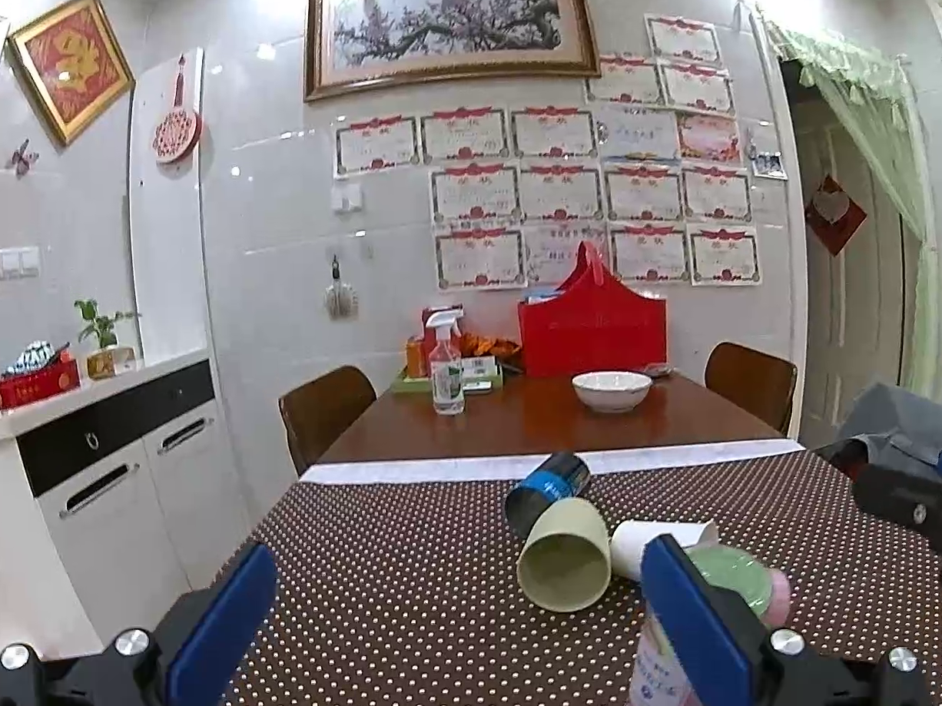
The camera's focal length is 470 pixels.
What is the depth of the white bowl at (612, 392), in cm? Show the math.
Actual span ≈ 14.8 cm
Opposite edges: (575, 392), (647, 392)
Apparent span = 647 − 575 = 72 px
Depth = focal length × actual span ÷ apparent span = 470 × 14.8 ÷ 72 = 96.6 cm
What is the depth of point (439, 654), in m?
0.349
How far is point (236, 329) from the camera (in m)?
1.536
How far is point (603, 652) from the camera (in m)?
0.331
